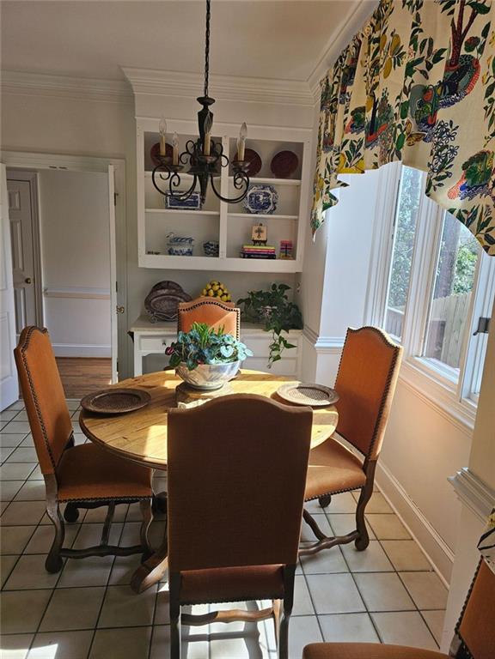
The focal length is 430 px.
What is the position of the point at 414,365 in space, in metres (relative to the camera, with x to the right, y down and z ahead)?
(0.92, 0.20, 2.37)

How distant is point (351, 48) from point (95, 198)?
11.9ft

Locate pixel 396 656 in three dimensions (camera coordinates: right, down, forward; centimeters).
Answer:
(37, 81, 106)

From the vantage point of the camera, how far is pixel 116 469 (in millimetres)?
1887

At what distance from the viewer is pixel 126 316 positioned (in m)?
3.81

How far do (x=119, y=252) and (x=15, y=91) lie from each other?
57.1 inches

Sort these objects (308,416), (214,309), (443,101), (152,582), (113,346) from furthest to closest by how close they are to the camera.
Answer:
(113,346), (214,309), (152,582), (443,101), (308,416)

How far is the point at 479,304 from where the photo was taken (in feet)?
5.87

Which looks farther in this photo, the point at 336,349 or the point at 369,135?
the point at 336,349

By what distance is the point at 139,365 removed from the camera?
3449 mm

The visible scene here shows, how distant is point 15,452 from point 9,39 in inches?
106

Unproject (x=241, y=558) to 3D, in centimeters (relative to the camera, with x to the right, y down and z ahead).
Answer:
(-2, 70, 131)

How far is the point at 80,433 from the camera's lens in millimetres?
3289

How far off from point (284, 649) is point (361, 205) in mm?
2470

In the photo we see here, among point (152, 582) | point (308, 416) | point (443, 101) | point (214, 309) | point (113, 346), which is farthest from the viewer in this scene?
point (113, 346)

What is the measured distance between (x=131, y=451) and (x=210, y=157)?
4.05 feet

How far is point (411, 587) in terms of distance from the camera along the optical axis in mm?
1898

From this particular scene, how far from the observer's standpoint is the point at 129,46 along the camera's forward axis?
2.76 metres

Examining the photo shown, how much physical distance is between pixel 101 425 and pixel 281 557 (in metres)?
0.85

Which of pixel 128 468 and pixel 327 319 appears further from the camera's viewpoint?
pixel 327 319

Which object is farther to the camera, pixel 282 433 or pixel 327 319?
pixel 327 319

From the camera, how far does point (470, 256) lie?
196 centimetres

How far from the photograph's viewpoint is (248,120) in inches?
132
